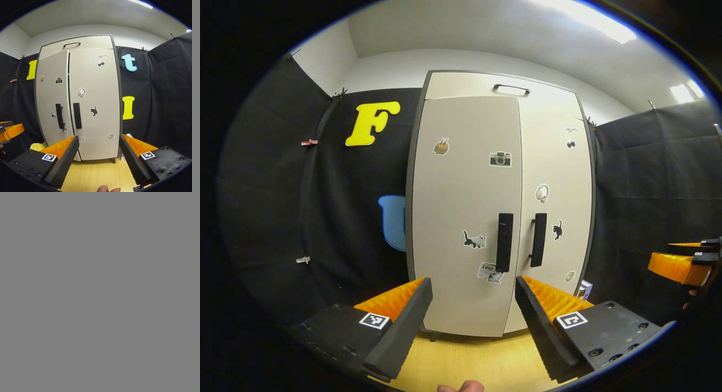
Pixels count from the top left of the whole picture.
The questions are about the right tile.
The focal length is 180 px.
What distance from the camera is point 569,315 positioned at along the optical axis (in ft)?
0.20

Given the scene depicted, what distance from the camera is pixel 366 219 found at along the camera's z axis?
0.81m

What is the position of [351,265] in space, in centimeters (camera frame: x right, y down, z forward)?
(-61.5, 43.0, 75.4)

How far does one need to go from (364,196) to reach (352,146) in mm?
335

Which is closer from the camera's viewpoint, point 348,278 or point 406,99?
point 348,278

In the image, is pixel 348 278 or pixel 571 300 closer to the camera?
pixel 571 300

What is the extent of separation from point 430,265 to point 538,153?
42.0cm

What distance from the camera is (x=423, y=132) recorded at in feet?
1.39

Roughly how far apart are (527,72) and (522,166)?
1.16 metres

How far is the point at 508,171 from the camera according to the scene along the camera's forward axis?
0.39m

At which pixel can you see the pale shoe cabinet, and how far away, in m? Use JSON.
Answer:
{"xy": [473, 87], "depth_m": 0.437}

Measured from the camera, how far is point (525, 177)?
39.1 centimetres

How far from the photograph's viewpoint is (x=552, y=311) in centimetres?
7.3

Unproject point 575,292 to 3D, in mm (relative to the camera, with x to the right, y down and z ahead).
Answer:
(365, 358, 389)

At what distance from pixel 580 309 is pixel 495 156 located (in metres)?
0.38

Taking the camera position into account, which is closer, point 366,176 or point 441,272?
point 441,272

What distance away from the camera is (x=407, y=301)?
0.10 meters

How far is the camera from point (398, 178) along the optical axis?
0.84 m
